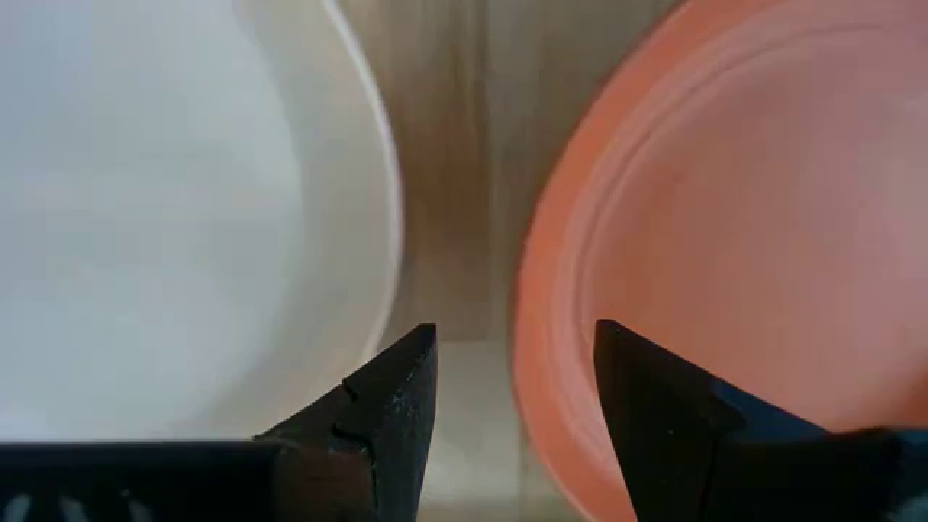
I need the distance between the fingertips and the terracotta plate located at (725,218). Around 79 mm.
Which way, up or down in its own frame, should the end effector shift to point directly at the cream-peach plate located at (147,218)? Up.
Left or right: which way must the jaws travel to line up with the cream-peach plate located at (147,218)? Left.
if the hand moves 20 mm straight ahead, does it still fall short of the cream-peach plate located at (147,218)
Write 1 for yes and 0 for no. 1
